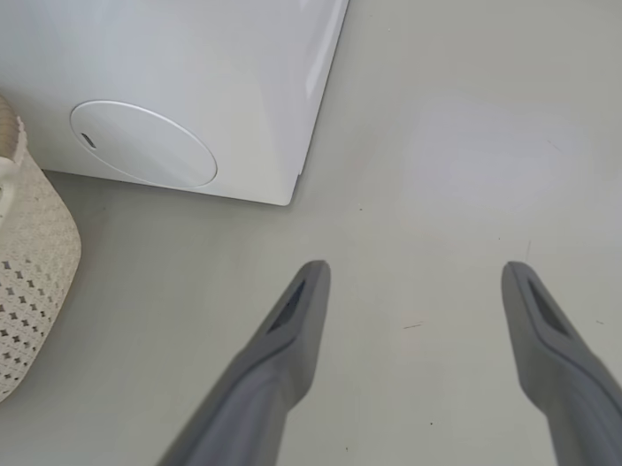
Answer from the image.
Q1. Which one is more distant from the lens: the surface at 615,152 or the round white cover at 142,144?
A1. the surface at 615,152

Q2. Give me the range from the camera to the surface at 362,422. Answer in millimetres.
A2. approximately 324 millimetres

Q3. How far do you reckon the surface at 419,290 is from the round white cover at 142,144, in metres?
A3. approximately 0.247 metres

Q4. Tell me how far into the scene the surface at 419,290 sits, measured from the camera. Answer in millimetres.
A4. approximately 364 millimetres

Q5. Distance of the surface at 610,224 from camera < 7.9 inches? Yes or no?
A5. no

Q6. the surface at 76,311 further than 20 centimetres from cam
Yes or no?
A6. yes

